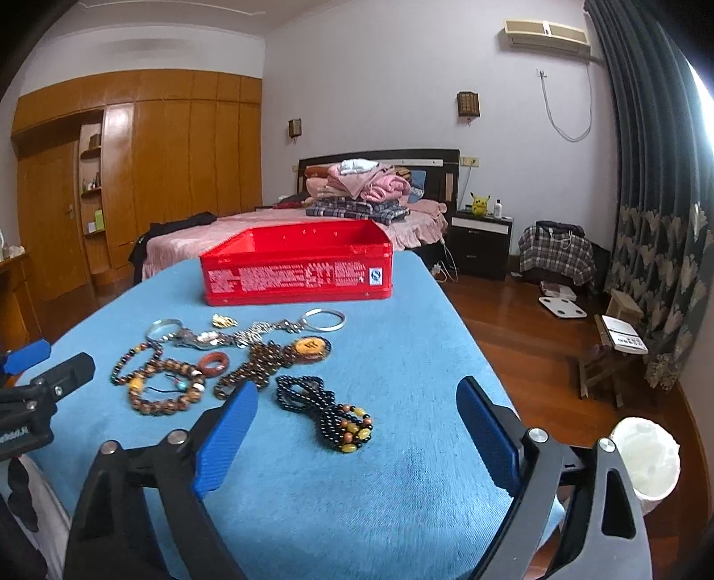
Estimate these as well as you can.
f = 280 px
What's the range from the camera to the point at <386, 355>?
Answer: About 23.0 centimeters from the camera.
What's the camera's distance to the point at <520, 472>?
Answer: 5.4 centimeters.
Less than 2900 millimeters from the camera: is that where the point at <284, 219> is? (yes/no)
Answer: Yes.
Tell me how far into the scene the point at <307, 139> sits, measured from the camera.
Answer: I'd estimate 292.6 centimeters.
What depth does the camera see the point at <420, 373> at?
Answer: I'd say 20.5 centimeters.
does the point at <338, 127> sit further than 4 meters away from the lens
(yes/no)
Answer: No.
